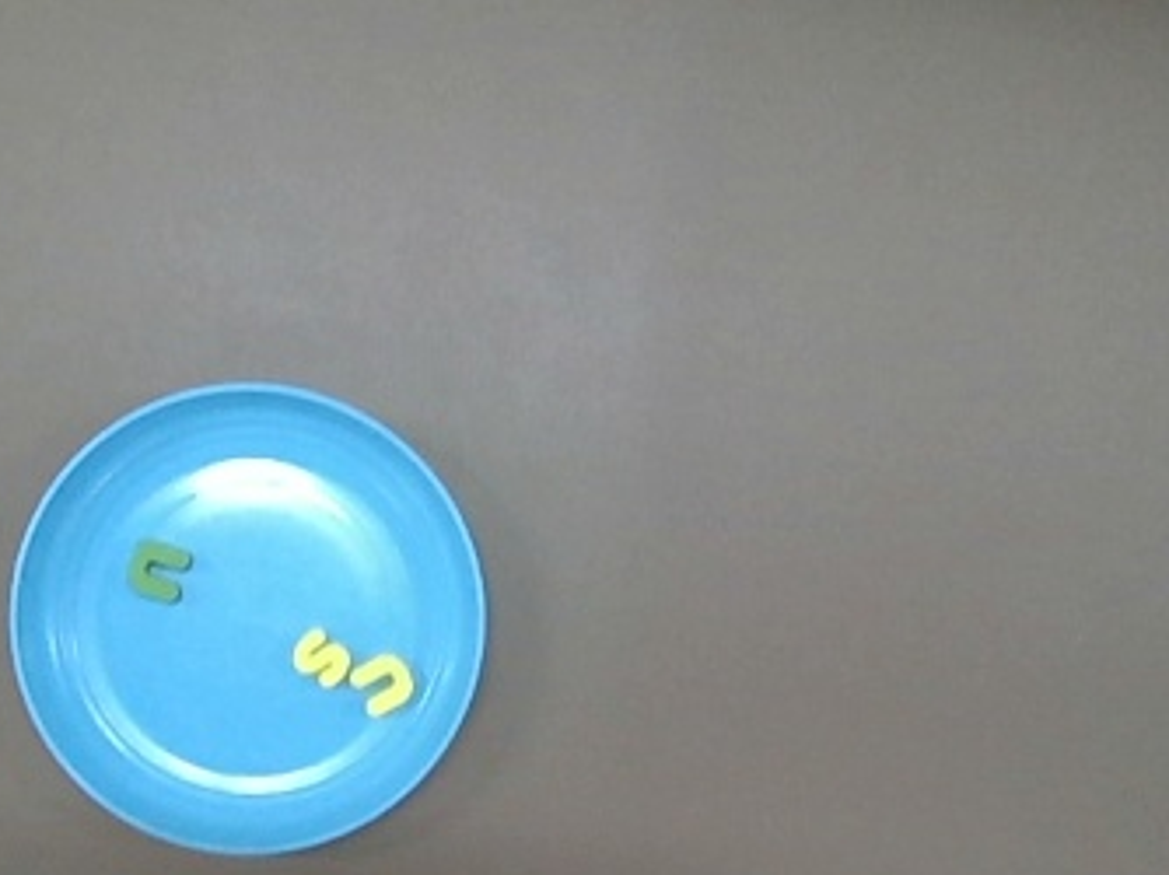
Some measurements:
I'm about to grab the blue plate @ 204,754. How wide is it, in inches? 7.8
